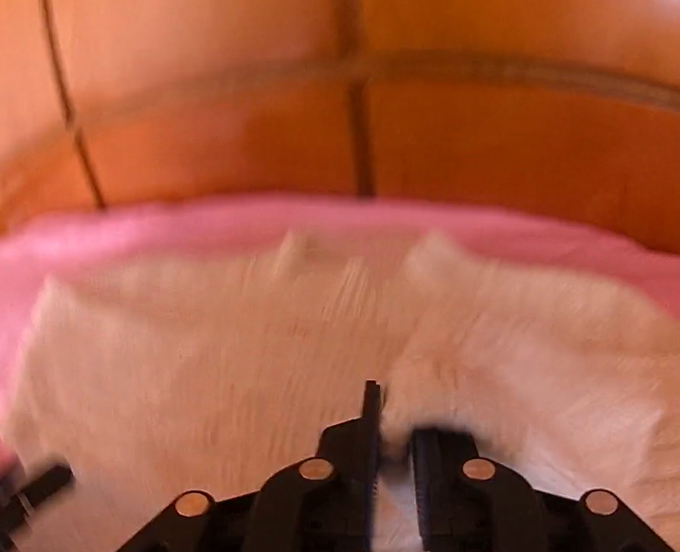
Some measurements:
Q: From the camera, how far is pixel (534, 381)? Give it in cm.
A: 16.0 cm
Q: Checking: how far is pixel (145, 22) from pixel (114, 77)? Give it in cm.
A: 8.0 cm
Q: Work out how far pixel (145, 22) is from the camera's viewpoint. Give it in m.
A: 0.306 m
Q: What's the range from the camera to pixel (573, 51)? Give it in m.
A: 0.231 m
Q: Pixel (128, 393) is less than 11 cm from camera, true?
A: no
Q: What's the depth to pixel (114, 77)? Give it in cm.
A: 35.3 cm
